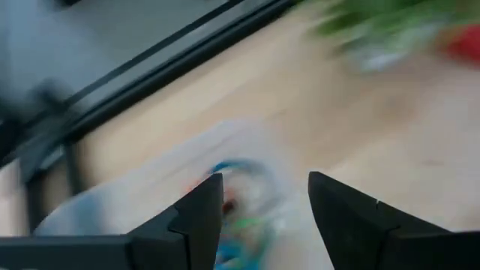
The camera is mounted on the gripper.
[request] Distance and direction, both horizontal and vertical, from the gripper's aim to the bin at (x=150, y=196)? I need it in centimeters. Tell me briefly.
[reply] I'd say 11.5 centimetres left and 10.2 centimetres down.
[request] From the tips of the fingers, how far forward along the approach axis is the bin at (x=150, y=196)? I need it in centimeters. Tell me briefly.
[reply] Roughly 13.9 centimetres.
